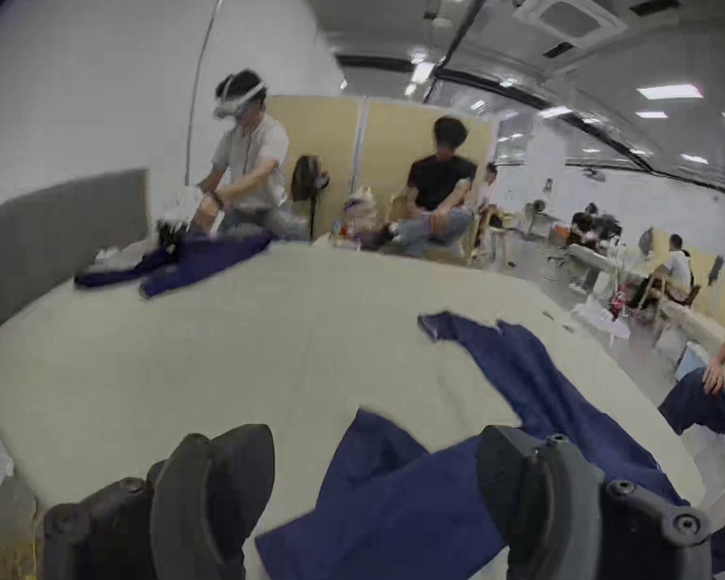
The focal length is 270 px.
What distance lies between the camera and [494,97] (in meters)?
5.544

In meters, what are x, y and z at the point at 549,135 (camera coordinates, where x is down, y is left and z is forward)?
(-4.597, -5.278, 5.673)

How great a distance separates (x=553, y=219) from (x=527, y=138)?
2.475 metres

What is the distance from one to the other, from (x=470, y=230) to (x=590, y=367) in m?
1.115

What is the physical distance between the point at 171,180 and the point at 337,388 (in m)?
1.683

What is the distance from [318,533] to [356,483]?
0.261 feet

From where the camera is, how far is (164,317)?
0.536 m

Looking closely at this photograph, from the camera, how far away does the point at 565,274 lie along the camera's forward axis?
11.363ft

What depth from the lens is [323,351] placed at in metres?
0.506

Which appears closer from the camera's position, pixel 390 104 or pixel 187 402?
pixel 187 402

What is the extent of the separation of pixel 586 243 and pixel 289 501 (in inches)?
196.19

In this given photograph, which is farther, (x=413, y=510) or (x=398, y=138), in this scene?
(x=398, y=138)

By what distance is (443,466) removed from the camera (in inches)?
11.16

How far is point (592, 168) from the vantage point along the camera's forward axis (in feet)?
18.815

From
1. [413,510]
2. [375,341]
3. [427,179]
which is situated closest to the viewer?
[413,510]

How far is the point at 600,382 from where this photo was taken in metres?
0.464

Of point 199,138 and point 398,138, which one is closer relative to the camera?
point 199,138

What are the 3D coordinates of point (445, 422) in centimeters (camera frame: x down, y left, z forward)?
(20.4, -12.8, 36.6)

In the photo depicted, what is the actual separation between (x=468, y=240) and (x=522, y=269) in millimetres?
2272

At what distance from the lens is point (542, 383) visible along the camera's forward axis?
43.3 centimetres

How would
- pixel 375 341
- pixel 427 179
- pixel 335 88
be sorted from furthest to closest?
pixel 335 88, pixel 427 179, pixel 375 341

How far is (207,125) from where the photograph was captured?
4.848ft

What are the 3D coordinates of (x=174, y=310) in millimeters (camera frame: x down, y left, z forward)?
(43, 475, 570)
